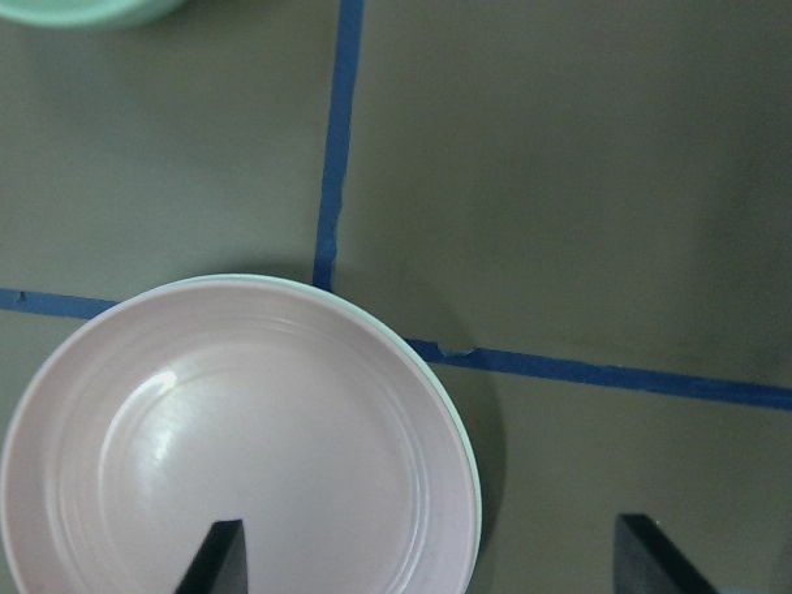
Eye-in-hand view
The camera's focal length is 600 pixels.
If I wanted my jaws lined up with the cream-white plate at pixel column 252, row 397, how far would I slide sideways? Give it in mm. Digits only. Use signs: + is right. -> -75
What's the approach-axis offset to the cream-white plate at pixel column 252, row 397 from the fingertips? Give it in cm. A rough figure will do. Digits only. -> 13
